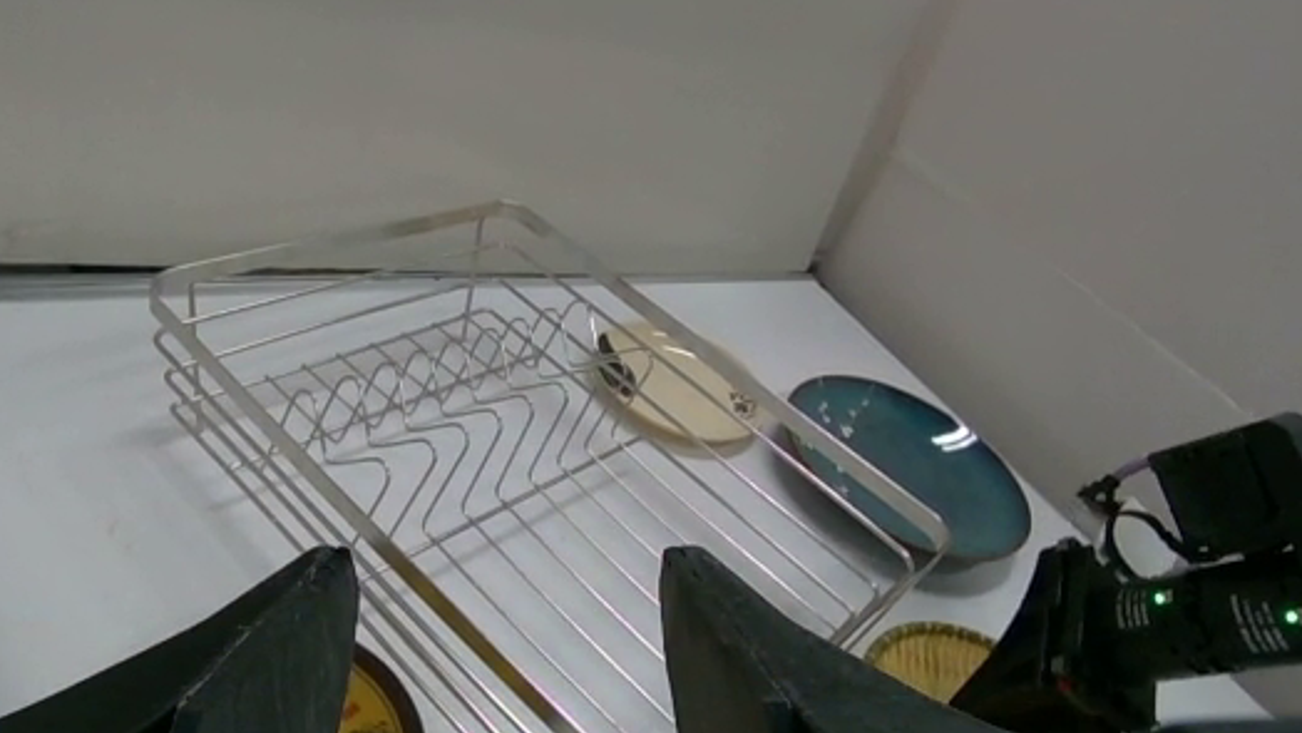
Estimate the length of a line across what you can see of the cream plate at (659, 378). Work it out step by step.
Real size ≈ 15.0 cm
Opposite edges: (597, 338), (746, 442)
Size in the image = √((746 - 597)² + (442 - 338)²) = 182 px
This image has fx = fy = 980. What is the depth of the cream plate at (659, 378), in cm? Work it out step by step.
Distance = focal length × real size / size in the image = 980 × 15.0 / 182 = 80.8 cm
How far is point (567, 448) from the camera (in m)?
0.717
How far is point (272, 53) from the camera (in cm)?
66.4
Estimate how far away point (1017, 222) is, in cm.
90.3
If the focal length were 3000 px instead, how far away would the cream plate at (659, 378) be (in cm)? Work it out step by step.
Distance = focal length × real size / size in the image = 3000 × 15.0 / 182 = 247.3 cm
